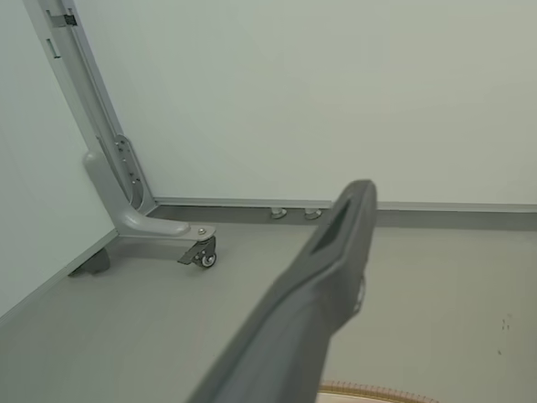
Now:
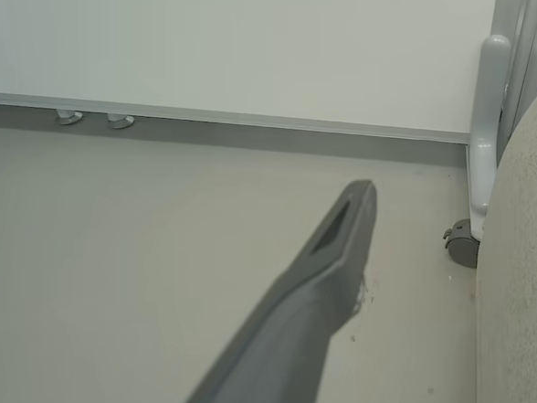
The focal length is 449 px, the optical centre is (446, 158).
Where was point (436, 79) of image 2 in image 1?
out of view
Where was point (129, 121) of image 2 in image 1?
[316, 213]
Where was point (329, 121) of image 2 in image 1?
[460, 203]
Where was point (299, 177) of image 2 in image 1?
[440, 246]
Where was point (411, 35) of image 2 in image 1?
[517, 138]
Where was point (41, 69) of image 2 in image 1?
[269, 181]
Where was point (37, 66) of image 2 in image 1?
[267, 178]
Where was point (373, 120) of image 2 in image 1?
[492, 200]
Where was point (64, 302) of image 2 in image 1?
hidden
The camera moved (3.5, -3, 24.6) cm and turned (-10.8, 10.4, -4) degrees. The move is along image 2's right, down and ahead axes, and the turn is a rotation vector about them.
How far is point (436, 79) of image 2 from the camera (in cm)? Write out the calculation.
Match in image 1: out of view, so can't triangulate
Estimated depth: about 62.6 cm
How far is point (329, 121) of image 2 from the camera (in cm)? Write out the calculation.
Match in image 1: (460, 203)
Lens distortion: small
With the camera's turn undone = (460, 203) rotated by (10.8, -10.4, 4) degrees = (378, 116)
Shift in x = 378 - 329 = 49 px
Pixels from centre = 378 - 446 = -68 px
Depth = (focal length * move right - pixels from centre * move ahead) / shift = (449 * 3.5 - (-68) * 24.6) / 49 = (1571.5 - (-1672.8)) / 49 = 3244.3 / 49 = 66.2 cm
